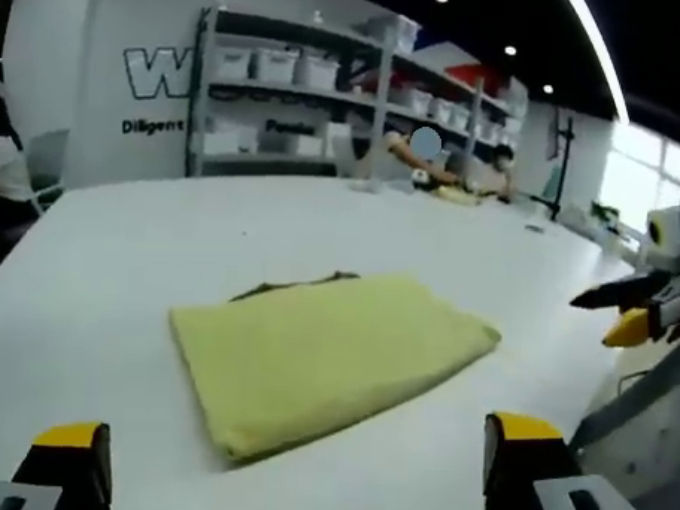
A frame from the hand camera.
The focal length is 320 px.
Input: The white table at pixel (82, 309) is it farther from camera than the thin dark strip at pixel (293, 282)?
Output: No.
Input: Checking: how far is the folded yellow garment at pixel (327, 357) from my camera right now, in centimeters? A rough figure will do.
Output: 31 cm.
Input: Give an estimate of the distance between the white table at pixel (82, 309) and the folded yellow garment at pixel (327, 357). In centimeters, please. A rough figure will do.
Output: Just about 30 cm.
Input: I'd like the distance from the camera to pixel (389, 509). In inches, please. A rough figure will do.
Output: Looks like 7 in.
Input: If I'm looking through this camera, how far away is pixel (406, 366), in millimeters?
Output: That's 315 mm.
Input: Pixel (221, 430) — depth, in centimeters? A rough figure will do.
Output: Around 19 cm.
